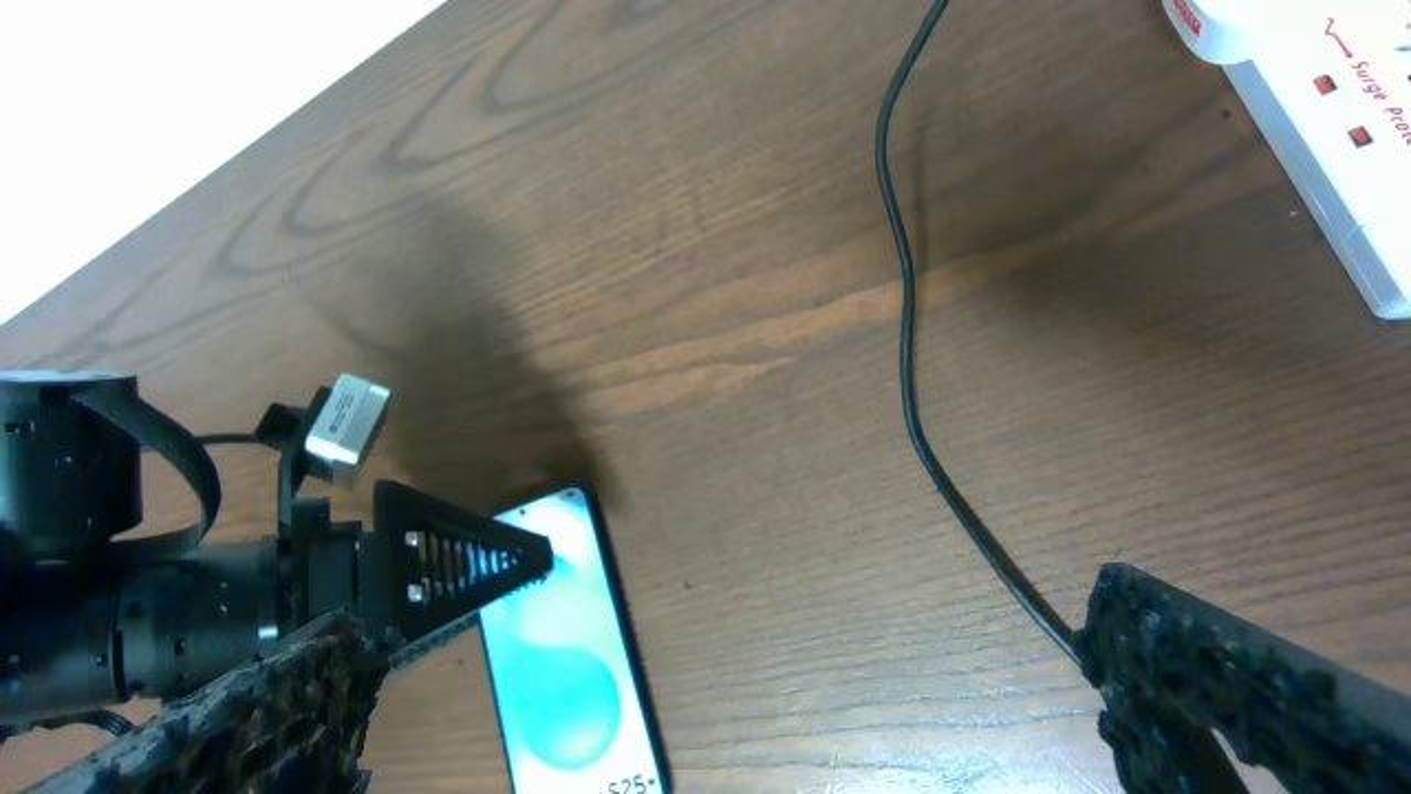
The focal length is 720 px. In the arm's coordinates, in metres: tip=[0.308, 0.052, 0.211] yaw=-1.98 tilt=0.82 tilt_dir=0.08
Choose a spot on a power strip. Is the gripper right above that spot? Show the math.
Power strip: at (1315, 54)
Spot straight below the gripper: (946, 615)
Offset right in the image ≈ 0.141 m
Offset up in the image ≈ 0.187 m
Image right, in the arm's axes = (cos(yaw), sin(yaw)) = (cos(-1.98), sin(-1.98)) = (-0.398, -0.917)
Image up, in the arm's axes = (-sin(yaw), cos(yaw)) = (0.917, -0.398)
Move = offset right × image right + offset up × image up = 0.141 × (-0.398, -0.917) + 0.187 × (0.917, -0.398) = (0.115, -0.204) m
Goal = tip + move = (0.308, 0.052) + (0.115, -0.204) = (0.423, -0.152) m
Distance to move = √(0.115² + (-0.204)²) = 0.234 m
Lined up (within 0.02 m)? 0.234 ≥ 0.02, so no
